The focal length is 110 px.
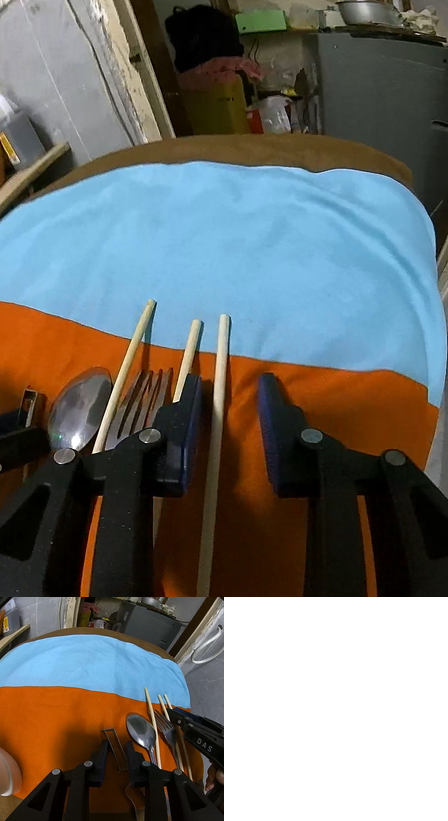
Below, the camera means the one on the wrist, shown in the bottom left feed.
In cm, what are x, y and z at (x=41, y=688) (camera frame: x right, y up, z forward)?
(-9.6, 2.9, 11.9)

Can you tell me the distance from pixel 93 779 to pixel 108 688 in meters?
0.115

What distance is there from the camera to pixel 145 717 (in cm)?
14.5

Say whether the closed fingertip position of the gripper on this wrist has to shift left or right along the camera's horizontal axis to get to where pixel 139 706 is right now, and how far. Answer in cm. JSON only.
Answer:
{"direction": "right", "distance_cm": 3.4}

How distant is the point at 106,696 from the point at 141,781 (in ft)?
0.362

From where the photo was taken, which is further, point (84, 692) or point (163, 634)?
point (163, 634)

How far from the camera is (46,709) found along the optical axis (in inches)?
4.35

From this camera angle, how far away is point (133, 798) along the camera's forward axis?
0.087 meters

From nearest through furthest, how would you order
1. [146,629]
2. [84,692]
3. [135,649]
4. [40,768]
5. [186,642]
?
[40,768] → [84,692] → [135,649] → [186,642] → [146,629]

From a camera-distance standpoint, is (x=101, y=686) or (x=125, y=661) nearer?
(x=101, y=686)

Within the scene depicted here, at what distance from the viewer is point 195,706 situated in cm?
56.1

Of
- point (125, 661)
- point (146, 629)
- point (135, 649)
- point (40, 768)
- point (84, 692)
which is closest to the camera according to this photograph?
point (40, 768)

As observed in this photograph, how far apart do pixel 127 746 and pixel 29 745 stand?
11.2 centimetres

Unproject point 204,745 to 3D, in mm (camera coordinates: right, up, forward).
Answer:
(94, -35, 72)

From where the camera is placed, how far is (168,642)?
2.577 ft

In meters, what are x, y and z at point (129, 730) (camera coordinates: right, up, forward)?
(0.021, -0.027, 0.126)

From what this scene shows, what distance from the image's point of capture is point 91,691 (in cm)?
13.8

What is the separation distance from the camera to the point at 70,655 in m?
0.153

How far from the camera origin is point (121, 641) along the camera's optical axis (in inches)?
8.05

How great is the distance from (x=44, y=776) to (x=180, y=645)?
872mm

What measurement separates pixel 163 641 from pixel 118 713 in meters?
1.043

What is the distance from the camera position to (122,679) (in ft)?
0.529

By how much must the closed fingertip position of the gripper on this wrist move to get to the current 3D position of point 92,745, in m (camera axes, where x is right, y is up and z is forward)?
(-0.026, 0.005, -0.019)

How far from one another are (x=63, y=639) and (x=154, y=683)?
205mm

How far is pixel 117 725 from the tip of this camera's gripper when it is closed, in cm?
2.5

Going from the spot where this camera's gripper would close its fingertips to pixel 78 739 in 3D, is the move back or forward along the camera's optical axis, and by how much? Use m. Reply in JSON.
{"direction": "back", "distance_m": 0.020}

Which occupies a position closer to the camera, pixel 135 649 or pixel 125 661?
pixel 125 661
